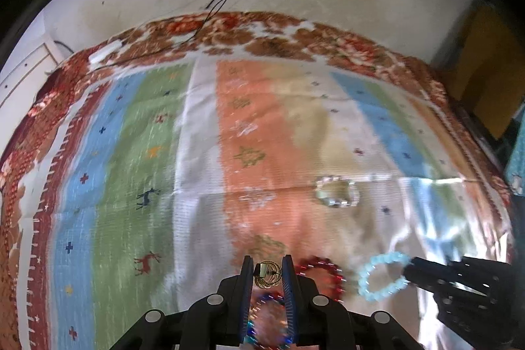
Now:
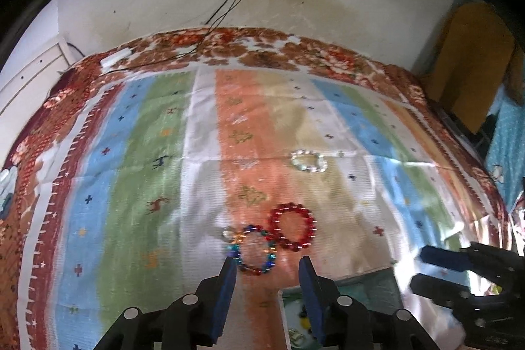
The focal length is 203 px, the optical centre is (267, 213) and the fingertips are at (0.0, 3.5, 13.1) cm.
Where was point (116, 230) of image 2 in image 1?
[105, 293]
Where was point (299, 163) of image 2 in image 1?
[326, 195]
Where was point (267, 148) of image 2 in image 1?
[284, 173]
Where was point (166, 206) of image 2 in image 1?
[157, 267]
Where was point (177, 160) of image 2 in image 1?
[167, 196]
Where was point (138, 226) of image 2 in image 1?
[129, 292]
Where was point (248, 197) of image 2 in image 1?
[262, 251]
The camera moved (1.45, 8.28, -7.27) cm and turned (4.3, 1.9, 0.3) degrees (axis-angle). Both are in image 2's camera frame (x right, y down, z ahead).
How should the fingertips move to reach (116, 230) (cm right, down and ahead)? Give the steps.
In image 1: (105, 293)
Lens distortion: too large to triangulate
Estimated depth: about 22.3 cm
Right of the camera: about -20.7 cm
Down from the camera: about 2.3 cm
From the fingertips = (right, down, depth) - fingertips = (-20.7, 2.3, 22.3) - (0.0, 3.5, 13.1) = (-20.7, -1.2, 9.2) cm
Would the fingertips close on that exact spot? no
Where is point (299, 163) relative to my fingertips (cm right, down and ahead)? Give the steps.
In image 1: (326, 195)
Lens distortion: small
With the camera's turn undone = (326, 195) rotated by (-4.3, -1.9, -0.3) degrees = (318, 210)
Parallax in y = 210 - 163 = 47 px
Pixels from centre = 210 - 213 = -3 px
Depth = (focal length * move down - pixels from centre * move ahead) / parallax = (203 * 8.28 - (-3) * (-7.27)) / 47 = (1680.84 - 21.81) / 47 = 1659.03 / 47 = 35.3 cm
Right of the camera: about 5.8 cm
Down from the camera: about -9.0 cm
From the fingertips = (right, down, depth) - fingertips = (5.8, -9.0, 35.3) - (0.0, 3.5, 13.1) = (5.8, -12.5, 22.2) cm
Would the fingertips close on that exact spot? no
